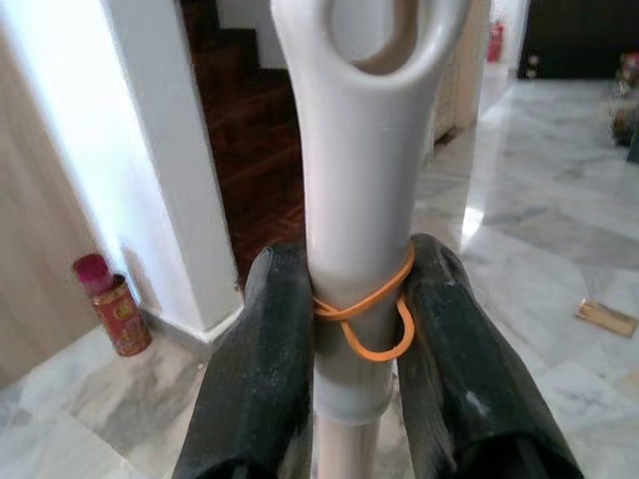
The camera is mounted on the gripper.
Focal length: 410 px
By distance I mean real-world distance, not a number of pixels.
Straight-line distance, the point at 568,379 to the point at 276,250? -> ~1.101 metres.
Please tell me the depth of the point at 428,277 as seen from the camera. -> ~0.074 metres.
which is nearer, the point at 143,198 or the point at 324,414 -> The point at 324,414.
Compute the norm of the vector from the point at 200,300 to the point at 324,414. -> ~0.941 metres.
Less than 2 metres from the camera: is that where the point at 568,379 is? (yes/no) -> Yes.
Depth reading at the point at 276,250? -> ~0.085 metres.
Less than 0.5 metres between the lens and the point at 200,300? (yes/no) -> No.
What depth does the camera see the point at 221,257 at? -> ~1.011 metres.
